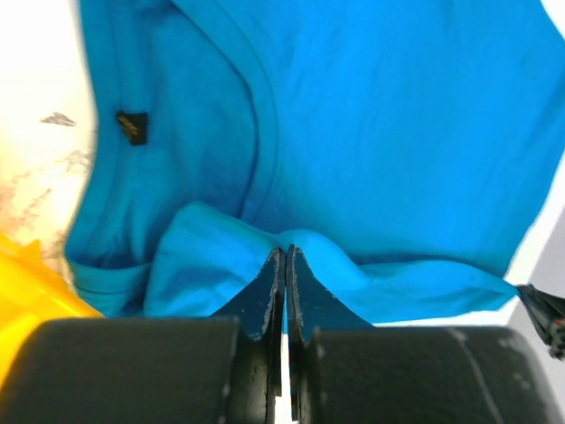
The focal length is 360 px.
[request] I want to know how far the spot at (118,286) is from the camera. Use centimetres. Digits only.
[reply] 20.8
[request] Is it the spot at (234,266) or the spot at (507,158) that's farther from the camera?
[reply] spot at (507,158)
[request] Is it the case that the spot at (446,190) is closer to the camera than the spot at (240,38)? Yes or no?
[reply] no
[request] Distance of the spot at (173,38) from the lens, in centimetres? Digits only.
[reply] 18.4
[request] Say the depth of the spot at (52,35). Use centimetres. Digits only.
[reply] 16.0
[request] Using depth, how far is the spot at (234,266) from the spot at (507,158), in centimetres? Digits only.
[reply] 38.0
[request] What distance is there between the spot at (240,38) and the spot at (52,35), in centimetres? Digits only.
[reply] 9.2
